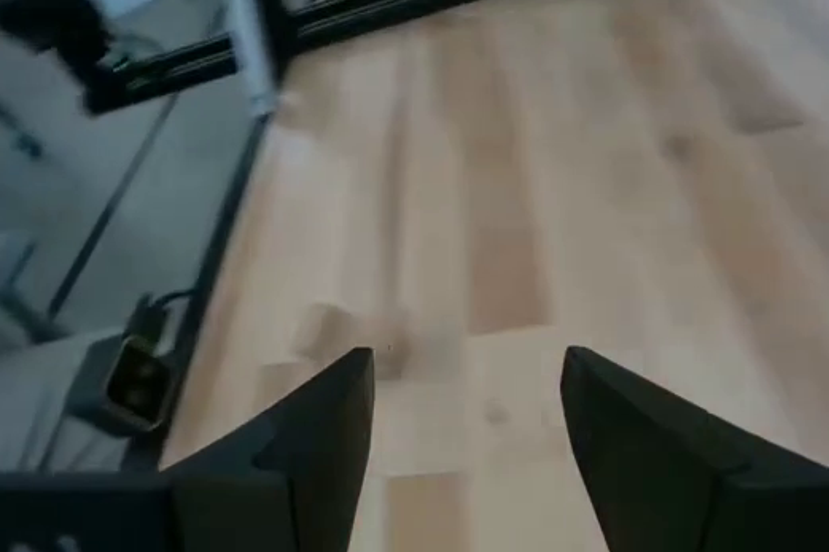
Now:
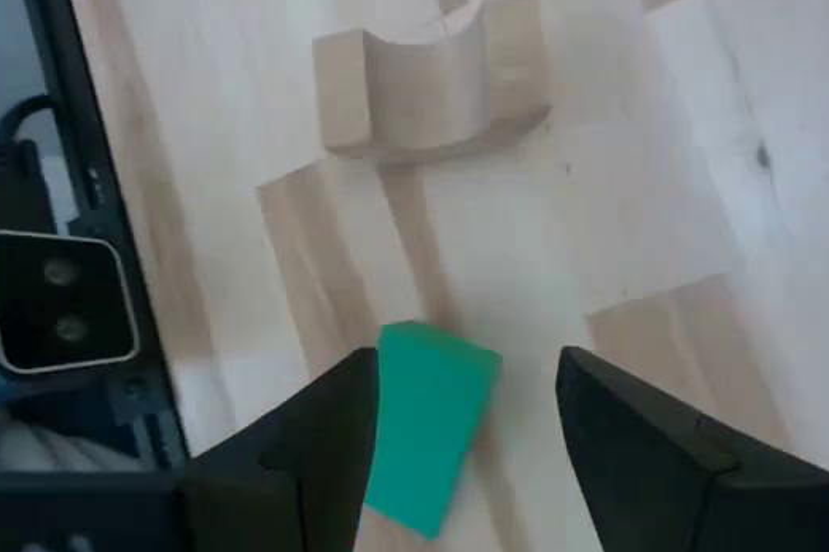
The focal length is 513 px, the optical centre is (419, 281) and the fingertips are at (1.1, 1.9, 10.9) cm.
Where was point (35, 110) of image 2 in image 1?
[181, 296]
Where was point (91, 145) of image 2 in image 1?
[195, 319]
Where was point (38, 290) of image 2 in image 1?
[134, 373]
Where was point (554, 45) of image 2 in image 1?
[422, 338]
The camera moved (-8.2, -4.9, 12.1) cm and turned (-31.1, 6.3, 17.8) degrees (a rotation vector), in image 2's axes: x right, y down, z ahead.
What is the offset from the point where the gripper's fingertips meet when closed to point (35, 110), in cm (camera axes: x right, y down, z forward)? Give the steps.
Same point in image 1: (181, 296)
Lens distortion: small, but the point shifts too little to triangulate reliably
Depth by eye ≈ 17.7 cm
Right of the camera ≈ -13.5 cm
Down from the camera ≈ -6.0 cm
Offset = (right, down, depth) - fingertips = (-13.5, -6.0, 17.7) - (1.1, 1.9, 10.9) = (-14.6, -7.9, 6.8) cm
Would the fingertips close on that exact spot? no
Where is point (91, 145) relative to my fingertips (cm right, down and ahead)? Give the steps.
Same point in image 1: (195, 319)
Lens distortion: small, but the point shifts too little to triangulate reliably
Depth by eye ≈ 18.4 cm
Right of the camera = (x - centre x) * depth / focal length = (91 - 419) * 18.4 / 513 = -11.8 cm
Down from the camera = (y - centre y) * depth / focal length = (145 - 281) * 18.4 / 513 = -4.9 cm
Offset = (right, down, depth) - fingertips = (-11.8, -4.9, 18.4) - (1.1, 1.9, 10.9) = (-12.9, -6.8, 7.5) cm
Would the fingertips close on that exact spot? no
